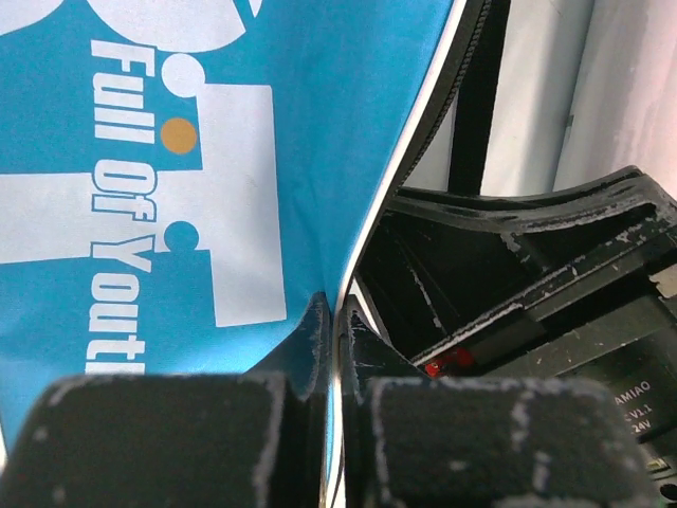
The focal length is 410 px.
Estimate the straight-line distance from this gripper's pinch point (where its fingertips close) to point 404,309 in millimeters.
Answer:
30

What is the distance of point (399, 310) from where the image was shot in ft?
0.543

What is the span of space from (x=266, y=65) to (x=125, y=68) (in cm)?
5.0

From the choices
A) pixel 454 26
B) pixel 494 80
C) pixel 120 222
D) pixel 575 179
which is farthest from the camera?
pixel 575 179

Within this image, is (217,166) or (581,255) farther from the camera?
(217,166)

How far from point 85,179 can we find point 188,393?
5.76 inches

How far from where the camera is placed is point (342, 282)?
134 millimetres

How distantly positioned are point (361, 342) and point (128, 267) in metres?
0.109

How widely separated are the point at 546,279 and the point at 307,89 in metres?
0.109

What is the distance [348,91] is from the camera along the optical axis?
0.477 feet

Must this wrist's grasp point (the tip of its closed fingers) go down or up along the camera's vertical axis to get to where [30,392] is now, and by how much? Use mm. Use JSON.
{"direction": "down", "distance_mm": 35}

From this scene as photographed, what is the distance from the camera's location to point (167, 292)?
16.8 cm

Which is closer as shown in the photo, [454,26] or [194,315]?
[454,26]

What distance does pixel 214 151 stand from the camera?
0.526ft

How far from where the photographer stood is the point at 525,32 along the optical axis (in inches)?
8.45

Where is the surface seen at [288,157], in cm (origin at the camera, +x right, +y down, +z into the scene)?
(-2.2, -4.0, 16.7)

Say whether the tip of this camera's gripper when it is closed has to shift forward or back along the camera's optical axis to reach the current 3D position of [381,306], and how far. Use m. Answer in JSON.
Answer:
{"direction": "forward", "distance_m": 0.020}

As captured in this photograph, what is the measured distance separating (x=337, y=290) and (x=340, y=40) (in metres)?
0.089

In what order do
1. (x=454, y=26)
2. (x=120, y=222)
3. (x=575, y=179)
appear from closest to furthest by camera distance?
(x=454, y=26), (x=120, y=222), (x=575, y=179)

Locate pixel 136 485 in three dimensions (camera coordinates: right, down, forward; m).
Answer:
(-0.015, 0.017, 0.030)

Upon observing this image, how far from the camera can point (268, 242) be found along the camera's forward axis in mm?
174

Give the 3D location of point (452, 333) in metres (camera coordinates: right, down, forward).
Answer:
(0.039, 0.027, 0.146)

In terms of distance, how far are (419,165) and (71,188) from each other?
151 mm

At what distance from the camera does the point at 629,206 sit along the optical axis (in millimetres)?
117

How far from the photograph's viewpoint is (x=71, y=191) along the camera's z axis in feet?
0.488

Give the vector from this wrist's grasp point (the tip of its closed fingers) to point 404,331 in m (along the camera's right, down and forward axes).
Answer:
(0.026, 0.011, 0.013)

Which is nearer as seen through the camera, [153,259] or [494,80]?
[153,259]
